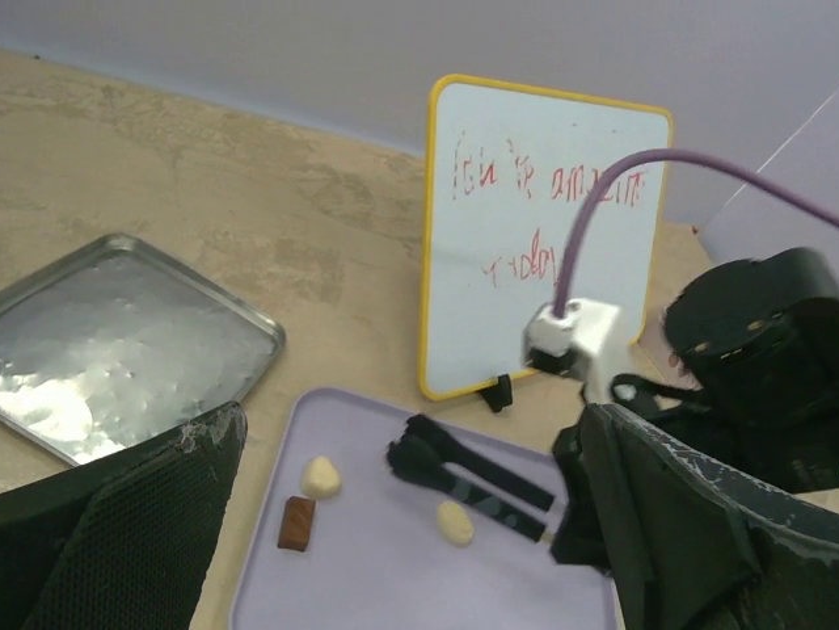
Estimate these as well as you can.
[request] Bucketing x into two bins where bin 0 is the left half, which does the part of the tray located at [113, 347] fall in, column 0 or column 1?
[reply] column 0
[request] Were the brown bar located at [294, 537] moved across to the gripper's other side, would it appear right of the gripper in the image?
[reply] yes
